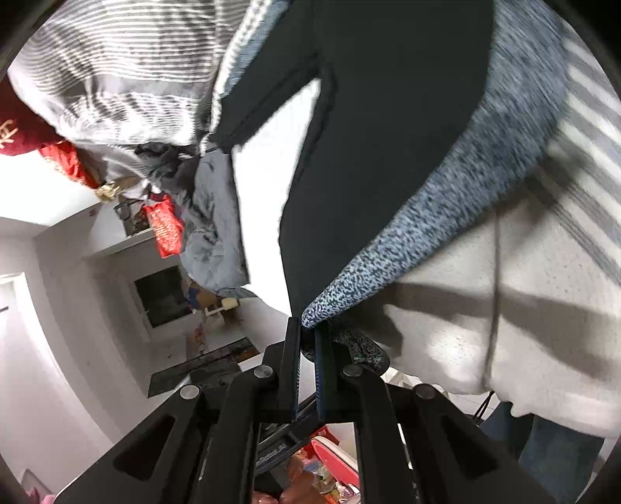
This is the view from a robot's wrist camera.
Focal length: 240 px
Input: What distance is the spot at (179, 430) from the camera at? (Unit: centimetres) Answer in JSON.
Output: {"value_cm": 5}
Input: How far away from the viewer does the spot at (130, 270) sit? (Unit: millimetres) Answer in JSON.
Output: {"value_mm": 3691}
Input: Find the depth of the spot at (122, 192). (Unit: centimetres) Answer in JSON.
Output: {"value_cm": 104}
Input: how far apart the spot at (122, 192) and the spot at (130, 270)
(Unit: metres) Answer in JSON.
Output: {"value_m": 3.55}
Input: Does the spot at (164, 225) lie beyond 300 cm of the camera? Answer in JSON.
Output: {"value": false}
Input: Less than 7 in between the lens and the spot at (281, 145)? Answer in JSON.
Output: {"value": false}
